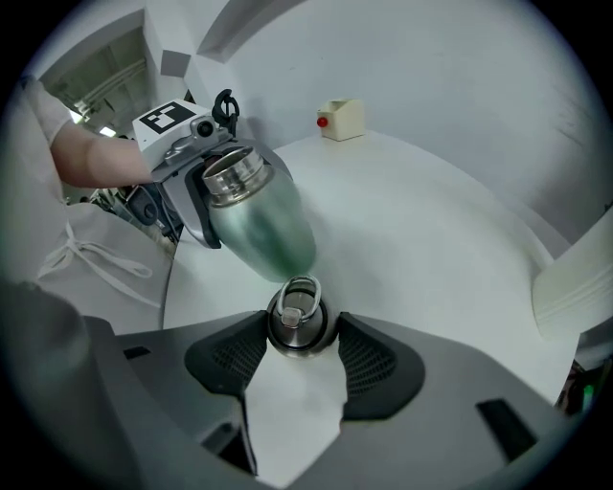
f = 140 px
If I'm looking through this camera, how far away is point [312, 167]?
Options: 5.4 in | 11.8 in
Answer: 11.8 in
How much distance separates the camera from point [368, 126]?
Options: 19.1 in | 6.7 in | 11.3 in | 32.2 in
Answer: 19.1 in
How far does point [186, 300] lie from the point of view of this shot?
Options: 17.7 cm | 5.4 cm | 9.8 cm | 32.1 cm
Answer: 17.7 cm
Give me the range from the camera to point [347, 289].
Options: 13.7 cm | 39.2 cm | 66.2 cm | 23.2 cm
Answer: 13.7 cm
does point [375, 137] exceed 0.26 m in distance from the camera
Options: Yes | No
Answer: Yes
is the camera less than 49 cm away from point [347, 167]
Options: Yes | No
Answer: Yes
